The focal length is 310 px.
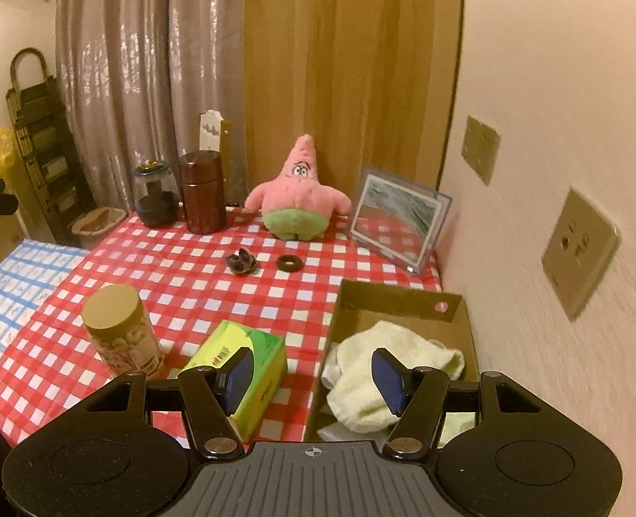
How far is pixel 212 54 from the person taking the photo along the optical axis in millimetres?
1339

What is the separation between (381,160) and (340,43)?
30.7cm

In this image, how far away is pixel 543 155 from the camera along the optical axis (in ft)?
0.89

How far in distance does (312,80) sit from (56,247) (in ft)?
4.67

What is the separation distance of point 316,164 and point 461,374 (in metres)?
0.56

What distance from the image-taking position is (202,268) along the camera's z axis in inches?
25.64

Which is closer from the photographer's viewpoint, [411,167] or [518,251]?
[518,251]

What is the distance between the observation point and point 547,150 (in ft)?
0.85

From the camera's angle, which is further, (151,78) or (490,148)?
(151,78)

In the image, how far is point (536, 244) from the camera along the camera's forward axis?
28.4cm

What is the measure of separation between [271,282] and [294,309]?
0.09m

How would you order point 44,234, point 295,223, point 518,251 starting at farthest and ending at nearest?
point 44,234 → point 295,223 → point 518,251

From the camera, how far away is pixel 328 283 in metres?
0.62

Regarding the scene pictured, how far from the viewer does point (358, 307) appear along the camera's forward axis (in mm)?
549

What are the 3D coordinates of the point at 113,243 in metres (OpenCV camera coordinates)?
(-0.538, -0.047, 0.710)

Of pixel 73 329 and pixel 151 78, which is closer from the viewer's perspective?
pixel 73 329

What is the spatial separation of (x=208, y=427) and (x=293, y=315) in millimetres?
488

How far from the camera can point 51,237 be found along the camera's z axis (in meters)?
1.67

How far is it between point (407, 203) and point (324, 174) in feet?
0.83

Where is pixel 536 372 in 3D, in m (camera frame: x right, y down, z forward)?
(0.216, 0.107, 0.242)

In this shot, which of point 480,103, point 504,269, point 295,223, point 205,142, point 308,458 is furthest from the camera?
point 205,142

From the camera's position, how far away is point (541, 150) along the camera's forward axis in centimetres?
27.2

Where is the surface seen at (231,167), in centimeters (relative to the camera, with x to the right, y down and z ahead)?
(-40.4, -43.0, 141.0)
